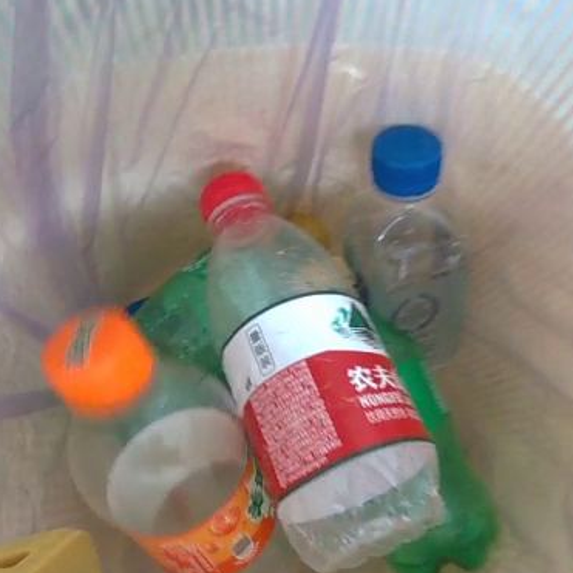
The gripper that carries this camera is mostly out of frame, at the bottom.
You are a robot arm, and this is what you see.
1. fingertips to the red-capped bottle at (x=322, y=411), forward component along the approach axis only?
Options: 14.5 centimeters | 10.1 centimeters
10.1 centimeters
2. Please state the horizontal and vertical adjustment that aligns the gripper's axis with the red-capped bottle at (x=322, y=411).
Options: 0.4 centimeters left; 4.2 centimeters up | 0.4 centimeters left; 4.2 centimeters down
0.4 centimeters left; 4.2 centimeters down
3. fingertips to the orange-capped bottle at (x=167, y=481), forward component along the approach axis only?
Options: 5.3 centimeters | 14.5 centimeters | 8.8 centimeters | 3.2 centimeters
8.8 centimeters
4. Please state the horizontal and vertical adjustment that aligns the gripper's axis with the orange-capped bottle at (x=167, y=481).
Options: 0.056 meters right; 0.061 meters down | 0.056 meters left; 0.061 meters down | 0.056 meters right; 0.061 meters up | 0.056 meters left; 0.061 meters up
0.056 meters left; 0.061 meters down
